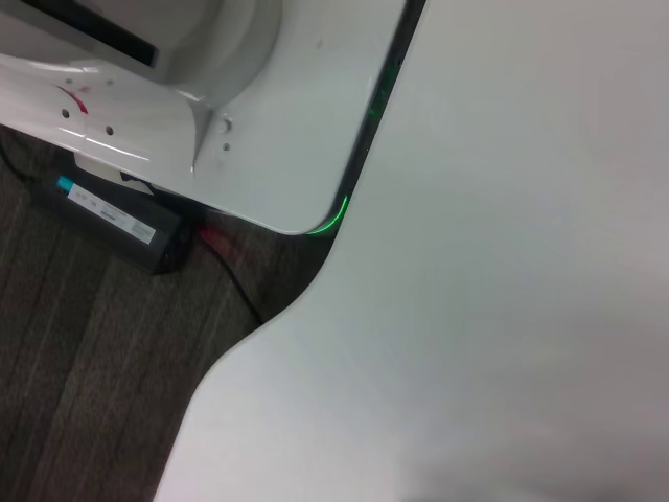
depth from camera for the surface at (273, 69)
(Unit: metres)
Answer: approx. 0.67 metres
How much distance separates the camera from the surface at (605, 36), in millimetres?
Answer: approx. 171 millimetres
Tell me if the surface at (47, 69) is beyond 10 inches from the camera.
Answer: yes
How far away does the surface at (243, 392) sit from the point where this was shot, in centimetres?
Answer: approx. 19 centimetres
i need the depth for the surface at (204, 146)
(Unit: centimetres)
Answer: approx. 69 centimetres
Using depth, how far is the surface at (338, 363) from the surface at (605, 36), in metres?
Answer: approx. 0.12 metres
